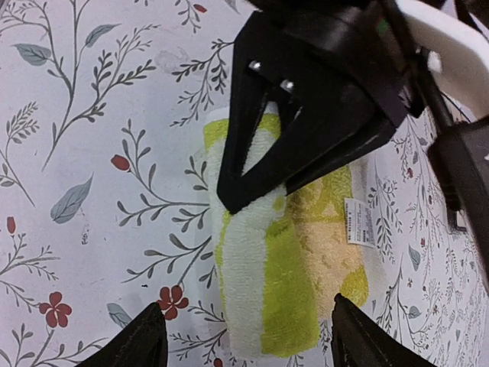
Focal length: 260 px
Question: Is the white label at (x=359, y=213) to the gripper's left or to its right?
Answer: The white label at (x=359, y=213)? right.

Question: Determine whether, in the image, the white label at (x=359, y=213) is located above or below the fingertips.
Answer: In the image, the white label at (x=359, y=213) is above the fingertips.

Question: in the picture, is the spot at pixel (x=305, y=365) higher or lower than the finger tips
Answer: The spot at pixel (x=305, y=365) is lower in the picture.

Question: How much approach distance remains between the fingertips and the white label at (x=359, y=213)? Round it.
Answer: 0.08 m in the pointing direction.

